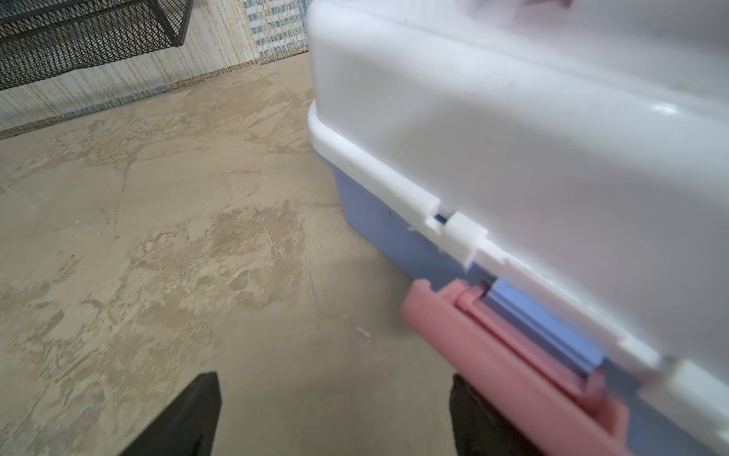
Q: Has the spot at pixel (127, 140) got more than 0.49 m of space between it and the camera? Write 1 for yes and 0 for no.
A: 0
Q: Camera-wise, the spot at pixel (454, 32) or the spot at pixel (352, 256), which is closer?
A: spot at pixel (454, 32)
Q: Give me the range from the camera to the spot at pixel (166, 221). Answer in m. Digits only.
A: 0.235
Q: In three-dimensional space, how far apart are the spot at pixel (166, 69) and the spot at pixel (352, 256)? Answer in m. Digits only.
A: 0.378
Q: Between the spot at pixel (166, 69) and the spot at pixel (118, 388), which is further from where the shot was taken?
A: spot at pixel (166, 69)
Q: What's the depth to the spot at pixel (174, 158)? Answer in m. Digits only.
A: 0.280
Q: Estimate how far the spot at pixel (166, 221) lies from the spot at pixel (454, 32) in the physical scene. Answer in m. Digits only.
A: 0.247
